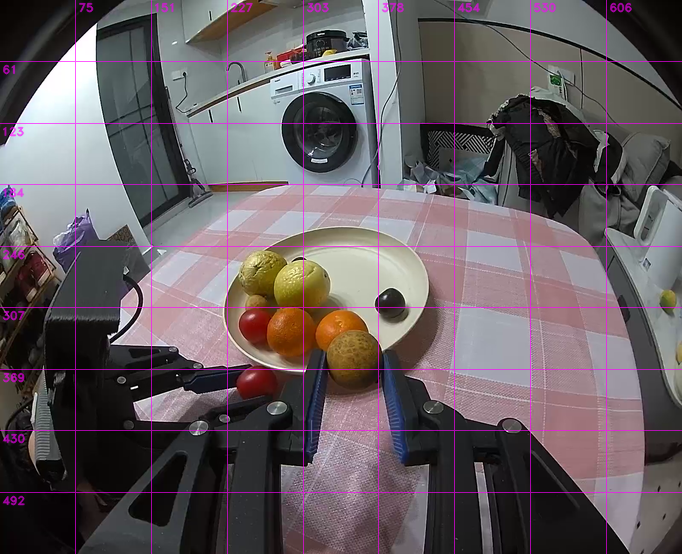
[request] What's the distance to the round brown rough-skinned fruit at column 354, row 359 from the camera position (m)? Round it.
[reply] 0.11 m.
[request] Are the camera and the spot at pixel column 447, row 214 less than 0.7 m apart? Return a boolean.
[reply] True
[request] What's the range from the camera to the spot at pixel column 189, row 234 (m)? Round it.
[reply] 1.55 m.
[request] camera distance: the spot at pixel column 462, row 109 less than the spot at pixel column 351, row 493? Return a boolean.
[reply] False
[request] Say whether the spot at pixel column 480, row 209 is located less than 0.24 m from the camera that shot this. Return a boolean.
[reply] False
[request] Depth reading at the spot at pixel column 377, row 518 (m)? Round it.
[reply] 0.12 m.
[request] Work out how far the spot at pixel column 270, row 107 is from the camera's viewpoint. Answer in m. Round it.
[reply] 1.30 m.
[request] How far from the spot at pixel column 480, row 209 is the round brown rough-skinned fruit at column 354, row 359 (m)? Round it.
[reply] 0.38 m.
